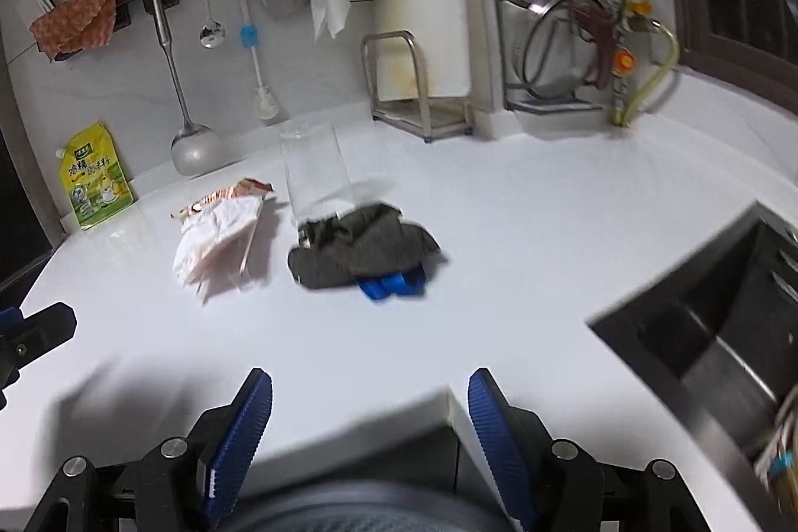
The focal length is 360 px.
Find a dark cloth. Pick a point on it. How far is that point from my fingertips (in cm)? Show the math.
Where the fingertips would meet: pixel (372, 392), depth: about 12.9 cm
Dark cloth: pixel (369, 242), depth: about 23.1 cm
Ahead = object depth - fingertip depth = 23.1 - 12.9 = 10.2 cm
Right of the fingertips: about -0.1 cm
Down from the fingertips: about -6.8 cm
Straight-line distance = sqrt(ahead^2 + right^2 + down^2) = sqrt(10.2^2 + (-0.1)^2 + (-6.8)^2) = 12.3 cm
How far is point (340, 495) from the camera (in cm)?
20.5
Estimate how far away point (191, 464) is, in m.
0.070
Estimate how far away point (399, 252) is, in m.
0.225
